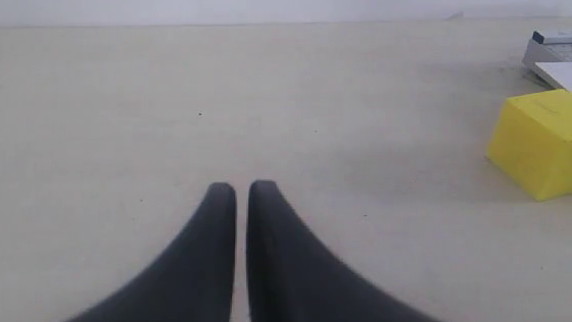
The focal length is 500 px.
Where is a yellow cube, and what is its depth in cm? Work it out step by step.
Pixel: (529, 146)
Endpoints: (529, 95), (529, 192)
Size in the image = 192 - 95 = 97 px
True size: about 7.8 cm
Distance from the camera = focal length * true size / size in the image = 500 * 7.8 / 97 = 40.2 cm
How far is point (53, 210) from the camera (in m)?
0.377
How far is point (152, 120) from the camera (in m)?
0.480
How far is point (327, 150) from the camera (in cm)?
44.1
